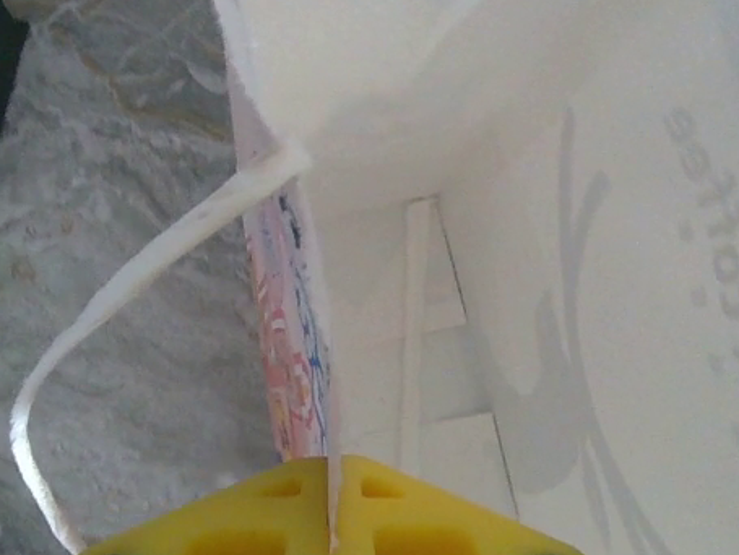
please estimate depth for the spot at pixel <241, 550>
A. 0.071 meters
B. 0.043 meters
A
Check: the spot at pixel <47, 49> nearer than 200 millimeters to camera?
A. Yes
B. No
B
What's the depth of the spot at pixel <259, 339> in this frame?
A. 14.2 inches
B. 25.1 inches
A
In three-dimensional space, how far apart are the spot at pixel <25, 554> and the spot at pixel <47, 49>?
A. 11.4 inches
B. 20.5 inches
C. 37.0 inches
A
